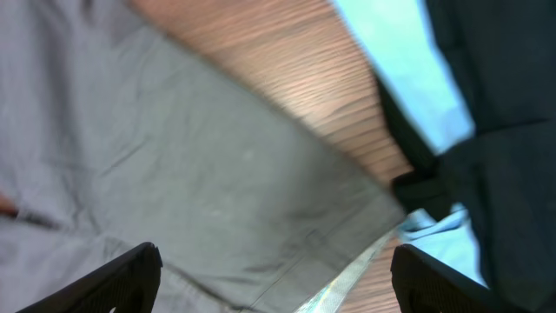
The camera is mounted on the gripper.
The gripper's remaining advance to be level with the light-blue cloth at (388, 25) is 208 mm.
The horizontal offset in the image from the tool tip to the light-blue cloth at (388, 25) is 101 mm right.
In the wrist camera image, pointing straight at the light-blue cloth at (388, 25) requires the gripper to move up.
